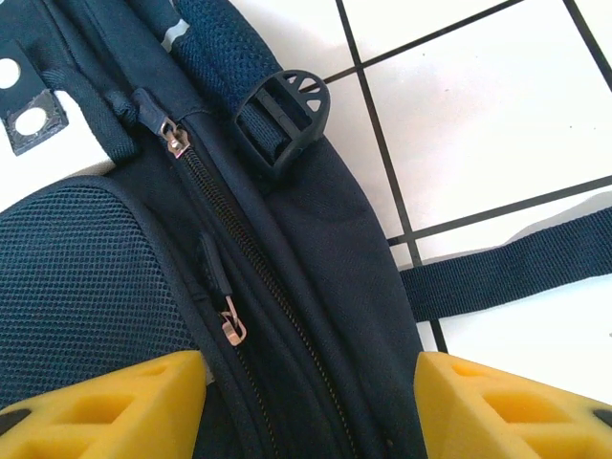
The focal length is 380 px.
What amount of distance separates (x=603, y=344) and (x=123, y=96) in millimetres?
216

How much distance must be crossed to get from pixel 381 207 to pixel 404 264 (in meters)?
0.03

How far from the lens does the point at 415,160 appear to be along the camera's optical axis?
18.6 centimetres

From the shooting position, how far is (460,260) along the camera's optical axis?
0.17 metres

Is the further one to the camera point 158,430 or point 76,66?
point 76,66

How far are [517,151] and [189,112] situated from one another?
14.3 centimetres

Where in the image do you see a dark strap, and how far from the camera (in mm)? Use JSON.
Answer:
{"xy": [507, 273], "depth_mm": 160}

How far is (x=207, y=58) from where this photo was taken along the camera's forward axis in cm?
15.7

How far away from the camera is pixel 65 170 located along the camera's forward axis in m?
0.15

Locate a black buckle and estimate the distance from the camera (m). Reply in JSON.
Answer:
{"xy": [284, 109], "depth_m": 0.138}

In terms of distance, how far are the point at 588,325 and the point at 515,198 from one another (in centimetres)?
5.8

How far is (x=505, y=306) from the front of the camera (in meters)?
0.16

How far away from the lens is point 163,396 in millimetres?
72

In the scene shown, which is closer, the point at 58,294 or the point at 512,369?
the point at 58,294

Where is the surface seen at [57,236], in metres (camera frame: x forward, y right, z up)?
(0.127, -0.084, -0.002)

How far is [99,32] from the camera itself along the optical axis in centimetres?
17.2

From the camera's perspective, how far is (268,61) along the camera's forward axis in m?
0.14

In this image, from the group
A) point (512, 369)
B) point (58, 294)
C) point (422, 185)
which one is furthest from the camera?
point (422, 185)

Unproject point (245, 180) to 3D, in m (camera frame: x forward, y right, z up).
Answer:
(0.138, -0.022, 0.019)
